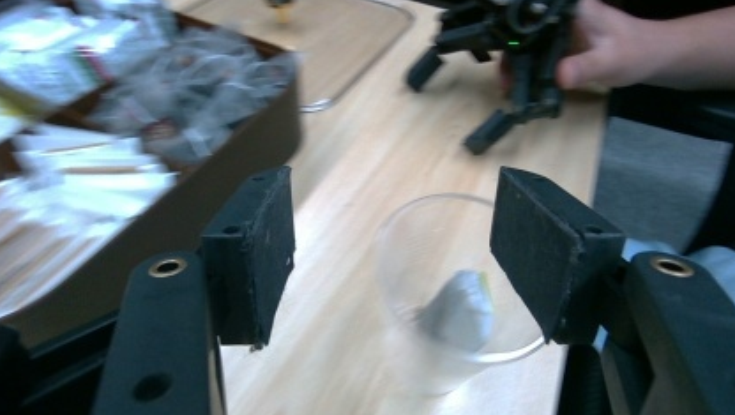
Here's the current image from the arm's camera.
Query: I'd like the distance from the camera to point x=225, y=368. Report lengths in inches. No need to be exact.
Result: 8
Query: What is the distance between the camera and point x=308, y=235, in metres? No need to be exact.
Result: 0.26
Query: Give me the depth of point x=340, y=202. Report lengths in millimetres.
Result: 277
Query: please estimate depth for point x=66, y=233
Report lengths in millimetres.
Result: 190
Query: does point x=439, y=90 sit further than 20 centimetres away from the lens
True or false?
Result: True.
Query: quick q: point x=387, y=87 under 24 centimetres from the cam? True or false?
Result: False.
